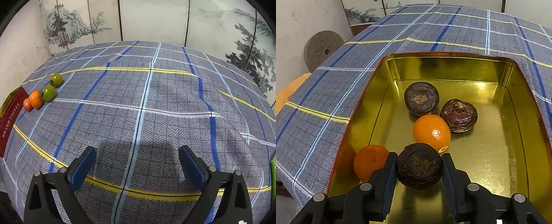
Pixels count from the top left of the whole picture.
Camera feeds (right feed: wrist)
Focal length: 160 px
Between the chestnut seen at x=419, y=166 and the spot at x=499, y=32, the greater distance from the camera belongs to the spot at x=499, y=32.
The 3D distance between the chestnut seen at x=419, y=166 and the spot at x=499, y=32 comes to 0.38 m.
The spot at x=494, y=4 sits 0.65 m from the camera.
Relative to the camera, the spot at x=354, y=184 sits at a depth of 0.13 m.
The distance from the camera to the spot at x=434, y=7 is 0.49 m.
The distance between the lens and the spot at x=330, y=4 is 1.15 m.
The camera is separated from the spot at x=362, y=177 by 0.12 m.
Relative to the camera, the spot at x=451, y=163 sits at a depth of 0.10 m.
